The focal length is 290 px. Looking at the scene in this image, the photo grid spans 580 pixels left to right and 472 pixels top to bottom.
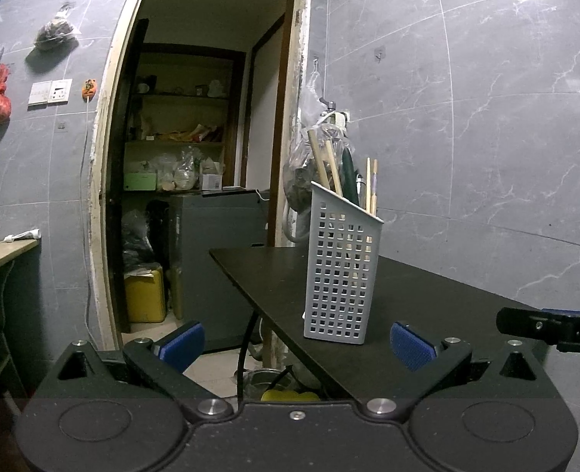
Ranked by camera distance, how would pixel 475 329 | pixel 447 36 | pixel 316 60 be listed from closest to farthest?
1. pixel 475 329
2. pixel 447 36
3. pixel 316 60

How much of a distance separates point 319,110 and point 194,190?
1460 millimetres

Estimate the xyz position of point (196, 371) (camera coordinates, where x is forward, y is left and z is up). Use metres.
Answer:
(1.254, 0.461, -0.656)

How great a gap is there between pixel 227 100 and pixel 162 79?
0.57 metres

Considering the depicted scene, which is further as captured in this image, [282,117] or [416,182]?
[282,117]

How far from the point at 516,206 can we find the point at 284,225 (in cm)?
70.0

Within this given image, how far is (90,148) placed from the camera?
0.76m

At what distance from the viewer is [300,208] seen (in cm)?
87.6

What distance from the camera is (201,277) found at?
137.9 centimetres

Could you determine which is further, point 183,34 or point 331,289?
point 183,34

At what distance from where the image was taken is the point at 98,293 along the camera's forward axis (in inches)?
32.90

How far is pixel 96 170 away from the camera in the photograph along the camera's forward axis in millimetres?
790

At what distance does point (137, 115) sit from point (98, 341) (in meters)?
1.69

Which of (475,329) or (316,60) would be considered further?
(316,60)

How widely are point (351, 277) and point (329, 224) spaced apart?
0.194 ft

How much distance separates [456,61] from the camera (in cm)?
54.8

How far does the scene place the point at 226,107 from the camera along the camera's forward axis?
2136 millimetres

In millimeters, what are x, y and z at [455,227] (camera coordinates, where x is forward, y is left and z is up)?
(612, -396, 24)

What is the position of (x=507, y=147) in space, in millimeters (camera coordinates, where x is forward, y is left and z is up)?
(470, -465, 198)

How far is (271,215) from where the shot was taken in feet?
3.93

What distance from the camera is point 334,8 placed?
3.237 feet

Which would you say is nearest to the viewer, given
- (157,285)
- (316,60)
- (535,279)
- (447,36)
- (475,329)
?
(475,329)

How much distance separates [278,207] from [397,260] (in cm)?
51.9
